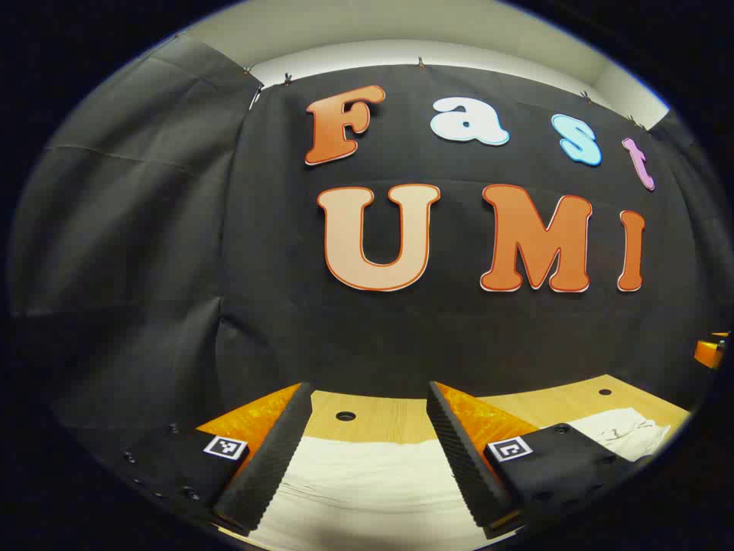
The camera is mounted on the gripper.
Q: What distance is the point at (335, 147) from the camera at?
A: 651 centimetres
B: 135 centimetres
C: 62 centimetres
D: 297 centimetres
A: C: 62 centimetres
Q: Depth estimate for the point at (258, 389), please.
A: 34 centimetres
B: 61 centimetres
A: B: 61 centimetres
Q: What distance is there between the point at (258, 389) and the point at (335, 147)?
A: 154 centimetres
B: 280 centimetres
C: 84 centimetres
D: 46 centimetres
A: C: 84 centimetres
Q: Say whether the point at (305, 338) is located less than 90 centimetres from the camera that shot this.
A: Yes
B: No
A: A: Yes
